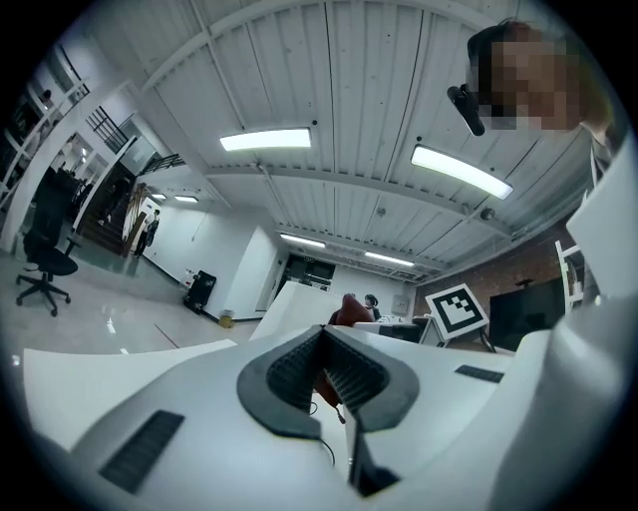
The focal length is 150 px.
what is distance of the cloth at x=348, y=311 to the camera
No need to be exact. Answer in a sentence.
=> The distance from the camera to the cloth at x=348, y=311 is 0.24 meters.
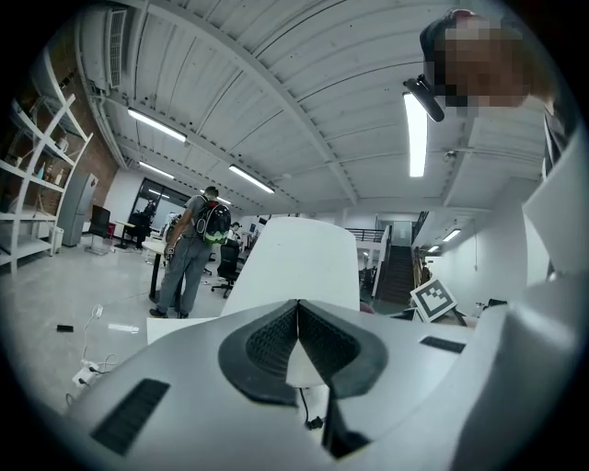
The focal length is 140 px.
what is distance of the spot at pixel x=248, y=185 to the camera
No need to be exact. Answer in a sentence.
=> The distance from the camera to the spot at pixel x=248, y=185 is 4.01 meters.
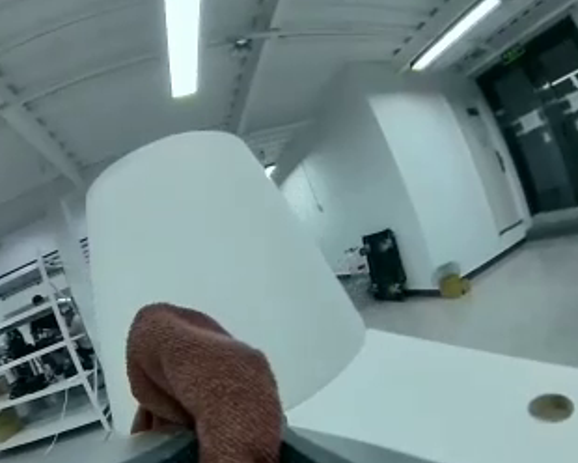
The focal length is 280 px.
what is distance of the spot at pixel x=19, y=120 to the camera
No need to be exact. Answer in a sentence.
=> The distance from the camera to the spot at pixel x=19, y=120 is 1.55 meters.
